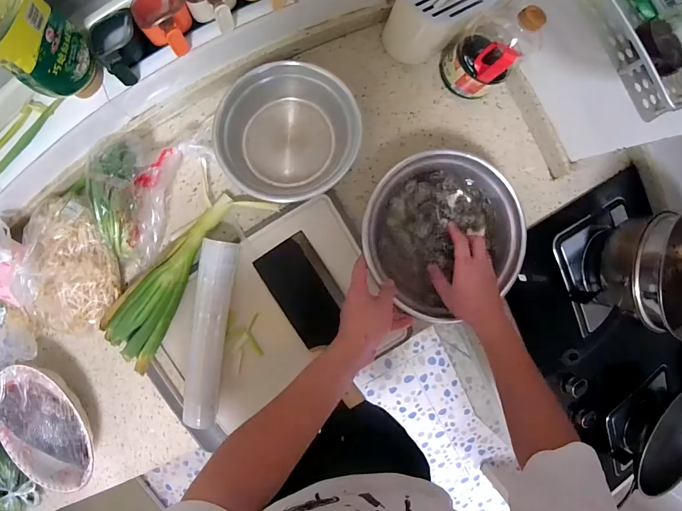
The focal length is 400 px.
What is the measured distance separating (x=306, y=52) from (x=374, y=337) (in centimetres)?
49.3

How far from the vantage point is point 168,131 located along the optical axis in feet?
1.999

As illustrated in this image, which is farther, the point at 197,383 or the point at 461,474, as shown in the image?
the point at 461,474

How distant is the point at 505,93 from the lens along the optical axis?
2.189 ft

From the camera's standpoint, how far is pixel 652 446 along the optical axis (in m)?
0.657

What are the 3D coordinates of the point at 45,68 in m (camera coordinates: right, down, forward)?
(-0.336, -0.216, 0.319)

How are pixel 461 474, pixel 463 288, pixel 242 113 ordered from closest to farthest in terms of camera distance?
pixel 463 288 → pixel 242 113 → pixel 461 474

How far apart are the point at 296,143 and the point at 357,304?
0.293m

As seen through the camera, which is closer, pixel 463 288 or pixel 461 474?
pixel 463 288

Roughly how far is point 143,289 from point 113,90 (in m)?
0.313

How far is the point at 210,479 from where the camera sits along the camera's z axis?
0.356 metres

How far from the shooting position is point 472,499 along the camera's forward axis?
1.505m

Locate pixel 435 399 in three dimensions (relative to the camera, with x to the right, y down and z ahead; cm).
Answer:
(37.4, 57.5, 148.5)

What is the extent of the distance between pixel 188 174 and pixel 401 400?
1210mm

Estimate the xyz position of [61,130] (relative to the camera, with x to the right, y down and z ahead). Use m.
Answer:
(-0.421, -0.193, 0.467)

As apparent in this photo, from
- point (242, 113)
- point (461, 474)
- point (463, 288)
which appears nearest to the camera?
point (463, 288)

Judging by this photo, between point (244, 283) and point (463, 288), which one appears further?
point (244, 283)

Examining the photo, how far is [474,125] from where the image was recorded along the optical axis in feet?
2.172

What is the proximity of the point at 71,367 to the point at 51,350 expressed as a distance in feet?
0.188

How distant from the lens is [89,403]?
611 mm

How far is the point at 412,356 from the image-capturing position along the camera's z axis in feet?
4.883

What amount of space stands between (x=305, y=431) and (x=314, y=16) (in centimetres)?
60.2

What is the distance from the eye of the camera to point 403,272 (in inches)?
23.67
